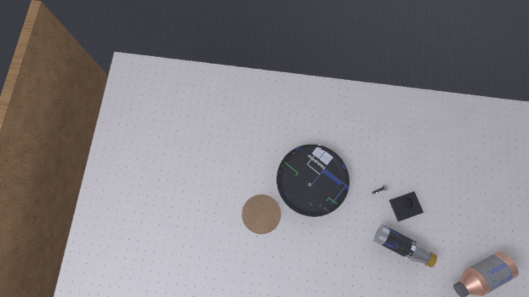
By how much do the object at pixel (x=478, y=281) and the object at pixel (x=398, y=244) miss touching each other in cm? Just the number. 5.6
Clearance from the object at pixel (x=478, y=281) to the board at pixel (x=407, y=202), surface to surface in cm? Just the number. 14.3
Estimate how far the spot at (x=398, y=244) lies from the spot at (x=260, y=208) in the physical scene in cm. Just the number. 30.9
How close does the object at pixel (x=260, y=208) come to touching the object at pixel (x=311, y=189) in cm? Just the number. 1.7
